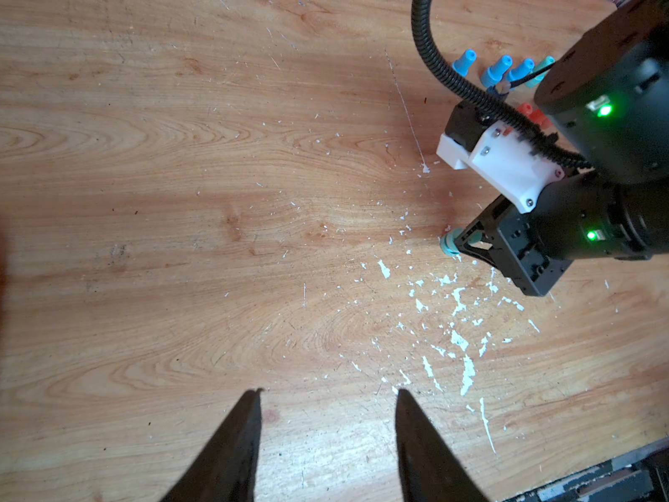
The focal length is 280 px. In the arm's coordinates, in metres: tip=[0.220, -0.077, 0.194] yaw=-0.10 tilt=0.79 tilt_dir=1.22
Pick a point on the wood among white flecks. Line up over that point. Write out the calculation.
Wood among white flecks: at (458, 341)
Where the gripper would land: (277, 360)
Offset right in the image ≈ 0.198 m
Offset up in the image ≈ 0.014 m
Image right, in the arm's axes = (cos(yaw), sin(yaw)) = (cos(-0.10), sin(-0.10)) = (0.995, -0.100)
Image up, in the arm's axes = (-sin(yaw), cos(yaw)) = (0.100, 0.995)
Move = offset right × image right + offset up × image up = 0.198 × (0.995, -0.100) + 0.014 × (0.100, 0.995) = (0.198, -0.006) m
Target = tip + move = (0.220, -0.077) + (0.198, -0.006) = (0.418, -0.083) m
Length of the move = √(0.198² + (-0.006)²) = 0.198 m
Already lined up (within 0.02 m)? 0.198 ≥ 0.02, so no
